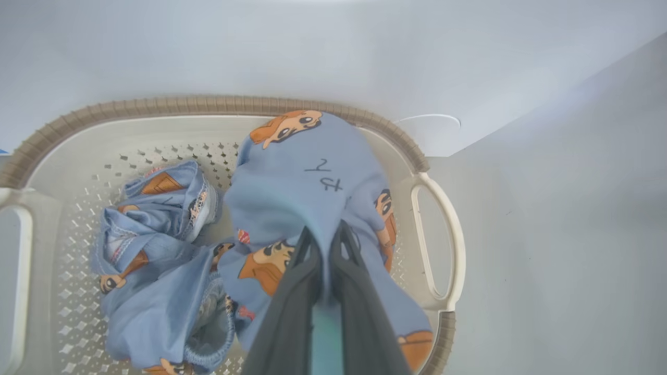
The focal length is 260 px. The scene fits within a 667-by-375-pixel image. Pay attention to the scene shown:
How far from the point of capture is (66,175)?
0.175m

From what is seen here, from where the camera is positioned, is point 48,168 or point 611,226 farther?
point 611,226

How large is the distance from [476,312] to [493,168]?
9.56 inches

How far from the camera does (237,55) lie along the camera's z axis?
14.9cm

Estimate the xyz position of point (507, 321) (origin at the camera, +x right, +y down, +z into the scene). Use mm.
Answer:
(256, 204, 373)

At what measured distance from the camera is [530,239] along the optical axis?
1.435 feet

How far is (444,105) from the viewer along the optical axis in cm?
25.8

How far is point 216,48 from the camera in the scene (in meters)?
0.141

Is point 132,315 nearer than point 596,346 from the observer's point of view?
Yes

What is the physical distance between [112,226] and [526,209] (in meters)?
0.577

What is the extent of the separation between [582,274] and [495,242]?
22.5 centimetres

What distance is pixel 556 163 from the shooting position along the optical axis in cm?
52.9

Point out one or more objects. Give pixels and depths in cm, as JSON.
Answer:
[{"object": "basket", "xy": [156, 107], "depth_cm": 16.6}]

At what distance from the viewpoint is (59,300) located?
0.175 metres

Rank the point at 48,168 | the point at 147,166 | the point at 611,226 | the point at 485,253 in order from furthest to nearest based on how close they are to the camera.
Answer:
the point at 611,226
the point at 485,253
the point at 147,166
the point at 48,168

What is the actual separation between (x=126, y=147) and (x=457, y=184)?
0.419 metres

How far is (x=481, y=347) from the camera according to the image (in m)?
0.346

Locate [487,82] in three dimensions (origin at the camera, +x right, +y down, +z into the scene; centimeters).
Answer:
(13.9, -8.9, 22.9)
